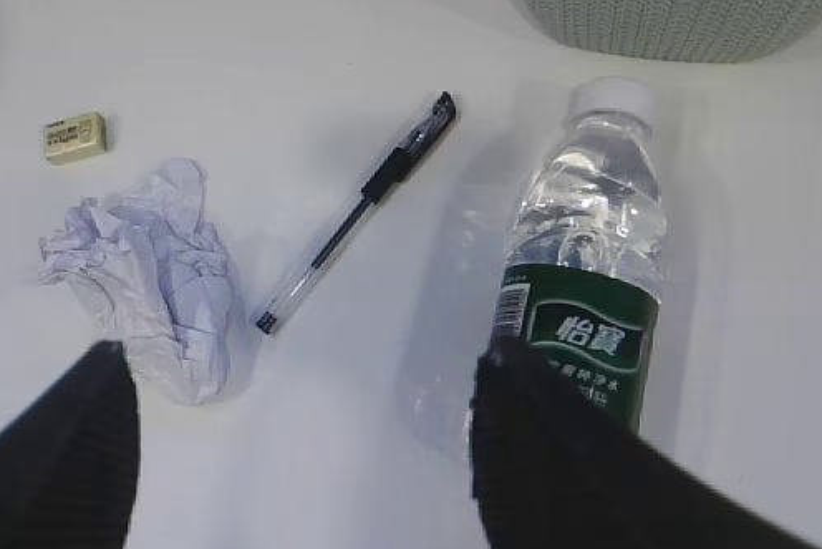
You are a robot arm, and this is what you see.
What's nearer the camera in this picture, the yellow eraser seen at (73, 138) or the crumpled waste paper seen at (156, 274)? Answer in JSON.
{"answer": "crumpled waste paper"}
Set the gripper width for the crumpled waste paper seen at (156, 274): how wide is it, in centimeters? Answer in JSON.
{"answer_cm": 7}
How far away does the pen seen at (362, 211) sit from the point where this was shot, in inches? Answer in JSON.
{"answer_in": 16}
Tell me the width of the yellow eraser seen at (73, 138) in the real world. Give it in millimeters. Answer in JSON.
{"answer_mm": 25}
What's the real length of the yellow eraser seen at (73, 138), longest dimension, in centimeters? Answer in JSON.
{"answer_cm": 4}
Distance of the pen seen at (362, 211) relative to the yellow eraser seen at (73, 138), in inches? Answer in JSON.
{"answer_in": 7}
